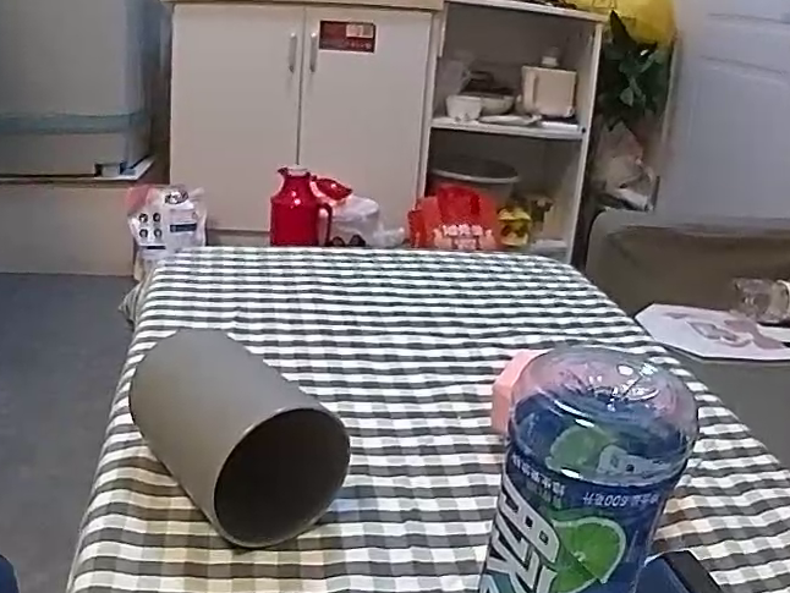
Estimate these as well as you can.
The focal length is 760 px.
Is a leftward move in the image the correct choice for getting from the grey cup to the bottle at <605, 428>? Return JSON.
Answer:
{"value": "no"}
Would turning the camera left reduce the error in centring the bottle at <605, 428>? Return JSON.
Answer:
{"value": "no"}
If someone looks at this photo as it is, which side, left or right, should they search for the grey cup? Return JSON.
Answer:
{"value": "left"}
